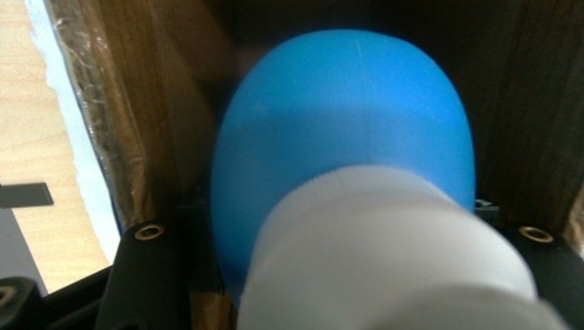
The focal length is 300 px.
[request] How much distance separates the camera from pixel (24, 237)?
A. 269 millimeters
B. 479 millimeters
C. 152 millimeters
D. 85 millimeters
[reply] A.
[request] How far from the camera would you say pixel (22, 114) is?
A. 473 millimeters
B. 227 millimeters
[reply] B.
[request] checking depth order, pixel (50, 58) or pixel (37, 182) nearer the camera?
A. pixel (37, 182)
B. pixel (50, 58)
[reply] B.
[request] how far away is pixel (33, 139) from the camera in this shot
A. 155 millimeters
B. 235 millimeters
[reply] B.
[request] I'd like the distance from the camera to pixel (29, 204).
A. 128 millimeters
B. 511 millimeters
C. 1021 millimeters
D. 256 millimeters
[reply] D.
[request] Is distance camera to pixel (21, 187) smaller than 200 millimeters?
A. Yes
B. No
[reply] B.
